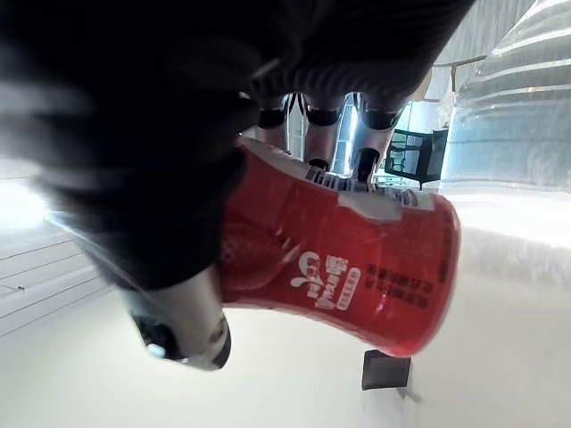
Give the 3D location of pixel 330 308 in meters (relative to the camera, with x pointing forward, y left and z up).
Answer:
(0.090, -0.017, -0.028)

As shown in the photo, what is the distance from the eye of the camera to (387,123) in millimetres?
117

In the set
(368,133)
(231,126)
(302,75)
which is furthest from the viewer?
(368,133)

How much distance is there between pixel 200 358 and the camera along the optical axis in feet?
0.274

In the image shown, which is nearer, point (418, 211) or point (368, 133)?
point (418, 211)

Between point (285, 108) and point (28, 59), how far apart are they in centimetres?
10.8

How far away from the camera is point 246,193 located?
0.088m

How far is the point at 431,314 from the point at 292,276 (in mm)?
46

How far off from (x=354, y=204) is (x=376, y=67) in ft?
0.135

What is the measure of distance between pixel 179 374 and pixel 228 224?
970mm

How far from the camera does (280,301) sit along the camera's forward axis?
0.294 feet

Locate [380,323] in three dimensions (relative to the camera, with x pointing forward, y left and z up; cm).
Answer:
(8.8, -3.3, -3.2)

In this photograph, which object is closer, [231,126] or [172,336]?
[231,126]

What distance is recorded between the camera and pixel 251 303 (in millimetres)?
90

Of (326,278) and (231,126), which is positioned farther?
(326,278)

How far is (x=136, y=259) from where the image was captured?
6.3 centimetres

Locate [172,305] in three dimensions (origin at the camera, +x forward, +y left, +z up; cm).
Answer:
(7.2, 2.8, -2.1)

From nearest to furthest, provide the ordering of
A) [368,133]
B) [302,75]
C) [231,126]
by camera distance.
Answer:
[231,126], [302,75], [368,133]

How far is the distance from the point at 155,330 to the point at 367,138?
0.381 ft

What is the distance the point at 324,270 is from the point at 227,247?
0.032 meters

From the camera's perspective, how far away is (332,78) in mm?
78

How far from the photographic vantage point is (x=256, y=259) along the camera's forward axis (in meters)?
0.086

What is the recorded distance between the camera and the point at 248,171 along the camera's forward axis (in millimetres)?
90
